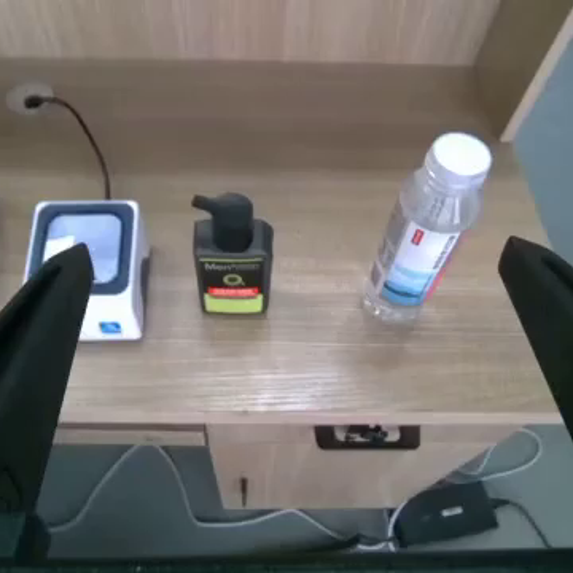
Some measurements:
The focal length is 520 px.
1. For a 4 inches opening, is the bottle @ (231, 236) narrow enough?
Yep
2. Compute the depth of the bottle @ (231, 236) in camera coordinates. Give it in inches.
15.9
